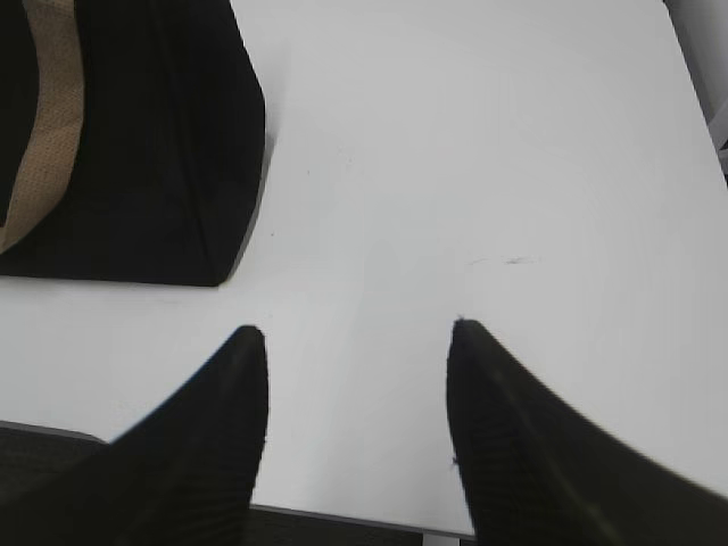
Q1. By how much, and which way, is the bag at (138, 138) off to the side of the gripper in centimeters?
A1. Left: 11.4 centimeters

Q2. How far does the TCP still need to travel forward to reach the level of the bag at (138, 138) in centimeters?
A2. 19.8 centimeters

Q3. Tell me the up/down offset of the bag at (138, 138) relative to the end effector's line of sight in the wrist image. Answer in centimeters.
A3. Up: 0.6 centimeters

